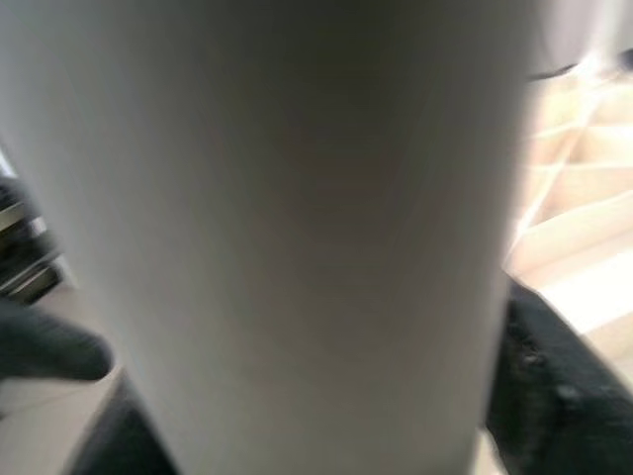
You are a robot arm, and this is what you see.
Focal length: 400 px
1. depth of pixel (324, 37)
0.034 m
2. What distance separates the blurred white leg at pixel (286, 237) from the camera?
0.044 m
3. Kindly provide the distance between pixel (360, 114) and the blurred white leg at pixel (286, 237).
0.015 m
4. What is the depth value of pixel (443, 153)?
0.042 m
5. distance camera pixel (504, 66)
0.042 m
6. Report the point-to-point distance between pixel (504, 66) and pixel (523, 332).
0.041 m
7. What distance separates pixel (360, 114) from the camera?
0.038 m
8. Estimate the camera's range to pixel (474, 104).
0.042 m
